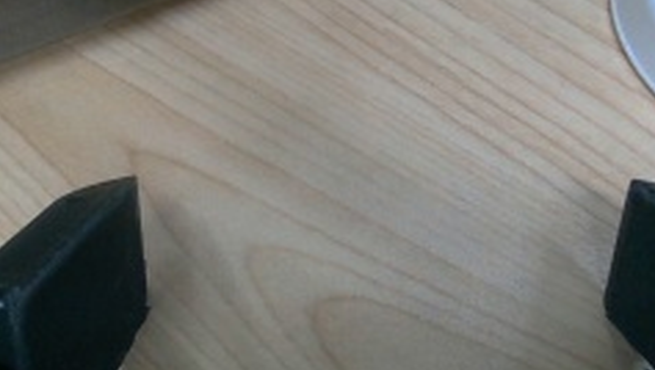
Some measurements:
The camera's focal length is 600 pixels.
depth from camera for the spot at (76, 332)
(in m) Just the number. 0.068
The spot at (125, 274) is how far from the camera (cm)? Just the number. 8.2
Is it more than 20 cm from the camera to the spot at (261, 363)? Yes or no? no
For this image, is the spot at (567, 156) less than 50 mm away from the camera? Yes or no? no
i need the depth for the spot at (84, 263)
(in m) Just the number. 0.070
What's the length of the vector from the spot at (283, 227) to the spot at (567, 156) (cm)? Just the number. 5.6
